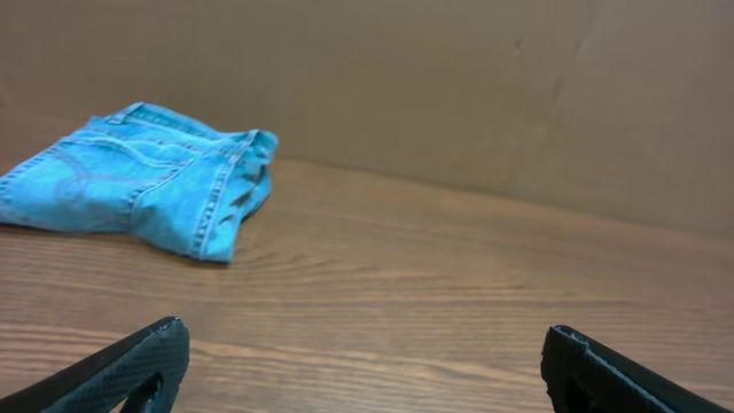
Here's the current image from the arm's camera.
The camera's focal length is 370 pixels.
The along-axis distance from the fingertips to the light blue garment at pixel 151,177 works out to 28 cm.
Lining my fingers up with the light blue garment at pixel 151,177 takes a sideways move of 22 cm to the left.
